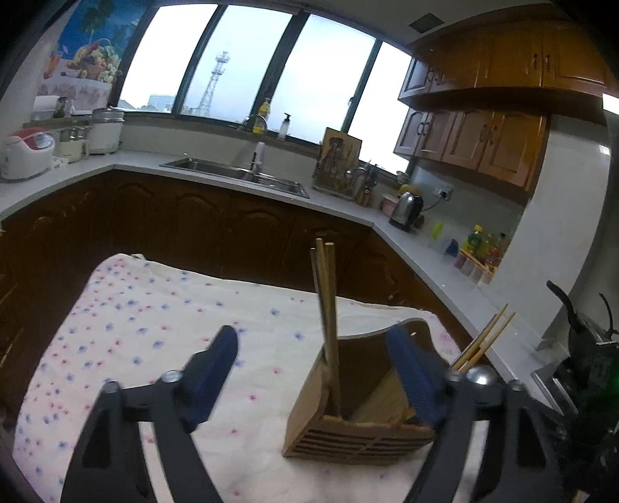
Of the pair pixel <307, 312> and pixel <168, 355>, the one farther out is pixel <307, 312>.
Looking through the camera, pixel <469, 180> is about 116 cm away.
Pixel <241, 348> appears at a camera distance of 31 cm.
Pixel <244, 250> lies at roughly 110 cm from the camera.
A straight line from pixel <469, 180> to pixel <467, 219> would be 24 cm long.
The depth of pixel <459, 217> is 130 cm.
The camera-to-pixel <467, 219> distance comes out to 123 cm.
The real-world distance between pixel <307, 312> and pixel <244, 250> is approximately 75 cm.
